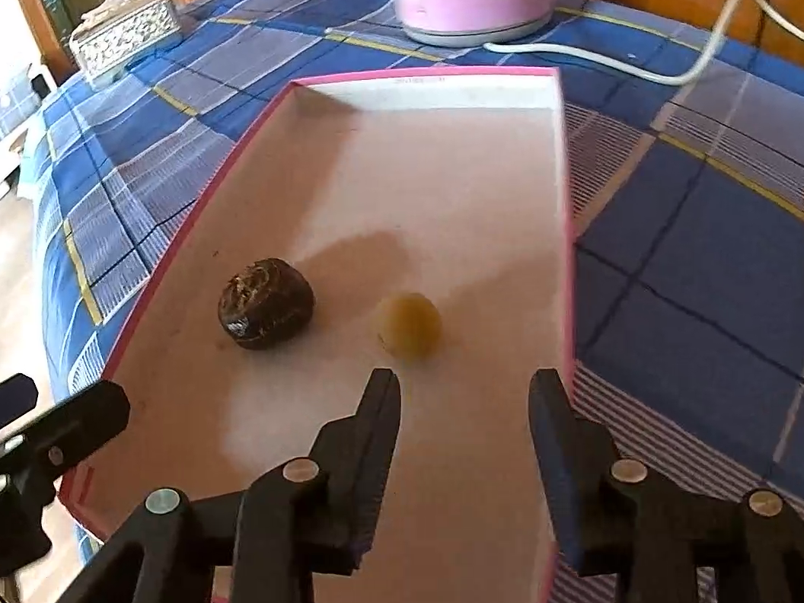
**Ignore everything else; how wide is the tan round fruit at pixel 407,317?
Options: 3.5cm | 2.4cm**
2.4cm

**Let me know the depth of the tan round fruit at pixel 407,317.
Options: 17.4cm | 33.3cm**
17.4cm

